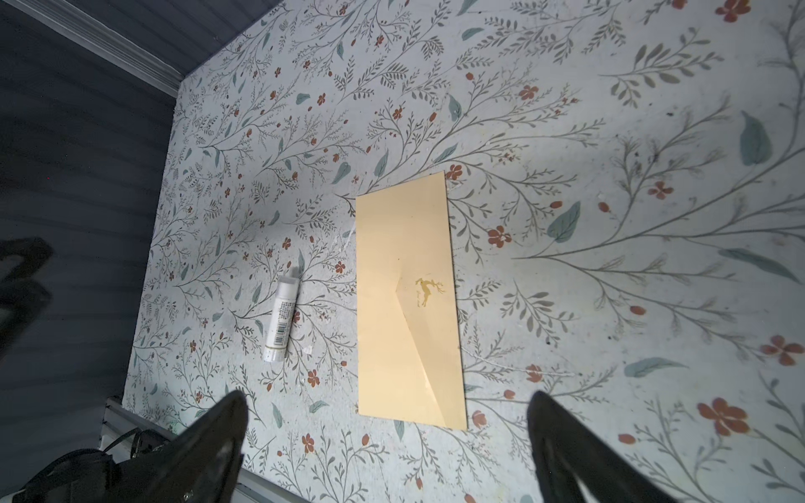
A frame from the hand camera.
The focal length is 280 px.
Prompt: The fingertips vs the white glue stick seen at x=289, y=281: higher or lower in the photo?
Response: lower

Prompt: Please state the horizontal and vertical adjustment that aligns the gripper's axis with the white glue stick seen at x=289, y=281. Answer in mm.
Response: left 121 mm, down 112 mm

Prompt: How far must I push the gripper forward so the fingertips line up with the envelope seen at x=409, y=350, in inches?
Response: roughly 5.2 in

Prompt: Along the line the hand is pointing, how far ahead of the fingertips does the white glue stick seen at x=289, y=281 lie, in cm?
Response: roughly 23.9 cm

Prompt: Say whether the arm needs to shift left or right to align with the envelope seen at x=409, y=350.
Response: right

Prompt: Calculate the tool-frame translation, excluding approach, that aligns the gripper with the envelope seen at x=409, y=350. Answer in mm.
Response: right 22 mm, down 113 mm

